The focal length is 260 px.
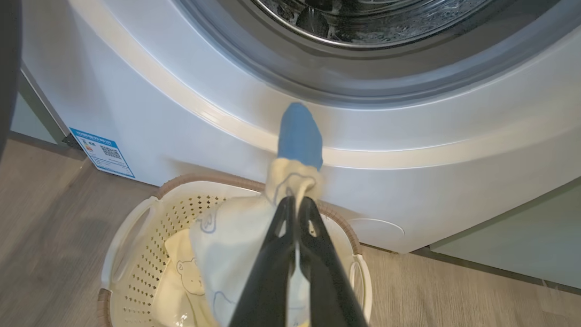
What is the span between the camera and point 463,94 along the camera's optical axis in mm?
219

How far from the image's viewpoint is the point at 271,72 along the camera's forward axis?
0.809 ft

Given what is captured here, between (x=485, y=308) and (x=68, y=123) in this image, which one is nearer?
(x=68, y=123)

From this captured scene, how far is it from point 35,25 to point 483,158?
17.68 inches

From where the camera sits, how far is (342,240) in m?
0.385

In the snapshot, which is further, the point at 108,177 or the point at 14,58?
the point at 108,177

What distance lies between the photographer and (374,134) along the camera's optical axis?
11.01 inches

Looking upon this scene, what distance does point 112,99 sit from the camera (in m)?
0.300

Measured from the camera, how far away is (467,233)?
0.388 meters

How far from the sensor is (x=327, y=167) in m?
0.318

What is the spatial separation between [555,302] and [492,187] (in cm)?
57.6

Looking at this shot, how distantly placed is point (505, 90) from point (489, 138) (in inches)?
2.04

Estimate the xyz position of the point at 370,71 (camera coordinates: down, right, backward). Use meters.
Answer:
(-0.088, 0.077, -0.249)

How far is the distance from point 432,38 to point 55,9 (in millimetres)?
346

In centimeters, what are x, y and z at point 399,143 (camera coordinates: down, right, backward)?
(-2.1, 11.9, -28.2)

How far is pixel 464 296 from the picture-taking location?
0.521 m

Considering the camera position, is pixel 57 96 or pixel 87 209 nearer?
pixel 57 96
